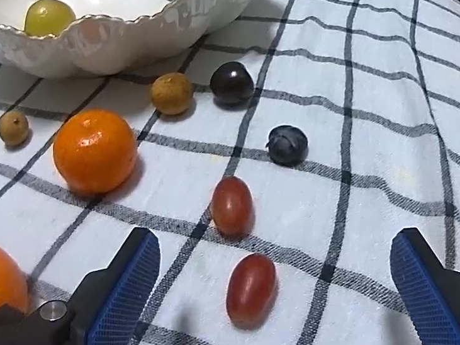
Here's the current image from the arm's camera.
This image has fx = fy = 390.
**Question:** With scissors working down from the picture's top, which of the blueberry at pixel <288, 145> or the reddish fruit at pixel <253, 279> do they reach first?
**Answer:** the blueberry

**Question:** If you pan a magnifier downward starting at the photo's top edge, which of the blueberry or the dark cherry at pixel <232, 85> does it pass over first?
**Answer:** the dark cherry

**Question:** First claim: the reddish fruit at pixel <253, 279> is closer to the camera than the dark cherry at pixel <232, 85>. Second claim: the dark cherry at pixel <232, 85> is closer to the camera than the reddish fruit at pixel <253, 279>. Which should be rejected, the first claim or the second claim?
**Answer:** the second claim

